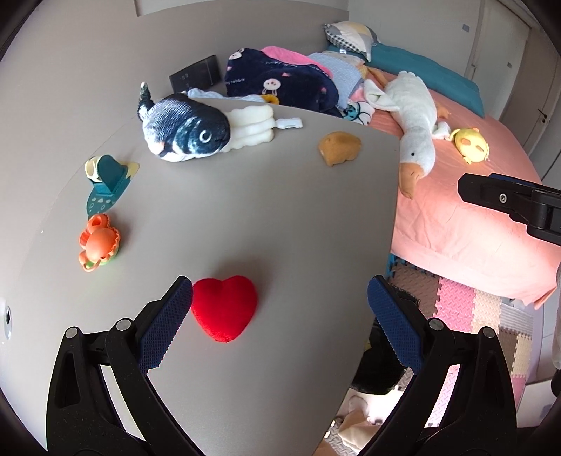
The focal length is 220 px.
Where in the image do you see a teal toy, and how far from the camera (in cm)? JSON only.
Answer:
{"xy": [105, 182], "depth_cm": 20.4}

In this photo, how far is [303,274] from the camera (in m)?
0.163

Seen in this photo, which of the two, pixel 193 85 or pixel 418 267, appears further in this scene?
pixel 418 267

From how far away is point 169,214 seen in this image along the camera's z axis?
0.197m

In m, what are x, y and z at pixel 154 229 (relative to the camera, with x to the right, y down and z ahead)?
(-0.125, 0.006, 0.187)

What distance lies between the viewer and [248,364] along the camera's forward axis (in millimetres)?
126

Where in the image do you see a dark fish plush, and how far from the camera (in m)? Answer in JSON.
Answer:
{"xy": [186, 128], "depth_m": 0.182}

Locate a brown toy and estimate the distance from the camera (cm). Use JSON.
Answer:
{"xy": [339, 147], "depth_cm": 20.3}

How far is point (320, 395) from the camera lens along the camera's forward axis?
0.113 meters

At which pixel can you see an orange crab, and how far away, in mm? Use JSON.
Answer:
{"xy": [98, 242], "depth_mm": 148}

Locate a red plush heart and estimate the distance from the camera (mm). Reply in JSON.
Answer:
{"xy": [224, 309], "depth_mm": 131}

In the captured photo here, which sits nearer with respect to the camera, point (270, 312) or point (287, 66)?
point (270, 312)

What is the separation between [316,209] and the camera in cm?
19.6

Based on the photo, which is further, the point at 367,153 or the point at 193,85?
the point at 193,85

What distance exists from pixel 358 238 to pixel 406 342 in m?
0.122

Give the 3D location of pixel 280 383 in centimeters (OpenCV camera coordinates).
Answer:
(-0.1, 10.9, 11.9)

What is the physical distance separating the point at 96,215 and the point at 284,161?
22.2 centimetres

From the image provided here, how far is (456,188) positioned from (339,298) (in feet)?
2.459

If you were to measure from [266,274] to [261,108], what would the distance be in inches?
7.53

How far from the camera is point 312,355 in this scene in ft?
0.426

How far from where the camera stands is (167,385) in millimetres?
111

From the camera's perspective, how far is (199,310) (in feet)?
0.424

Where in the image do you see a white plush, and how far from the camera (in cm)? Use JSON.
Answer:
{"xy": [251, 128], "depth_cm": 23.0}
